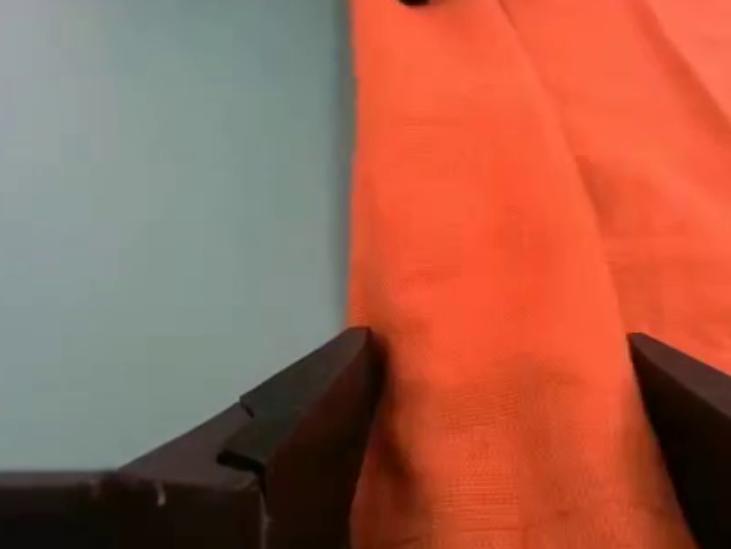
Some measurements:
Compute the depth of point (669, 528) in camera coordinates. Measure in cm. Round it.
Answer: Around 8 cm.
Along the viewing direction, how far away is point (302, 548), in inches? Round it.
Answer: That's 3 in.
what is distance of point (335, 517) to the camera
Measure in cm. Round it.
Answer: 8 cm or so.
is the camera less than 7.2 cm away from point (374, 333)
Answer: No
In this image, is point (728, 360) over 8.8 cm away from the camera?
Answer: Yes
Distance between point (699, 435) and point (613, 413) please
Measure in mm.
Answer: Roughly 23 mm in a straight line.
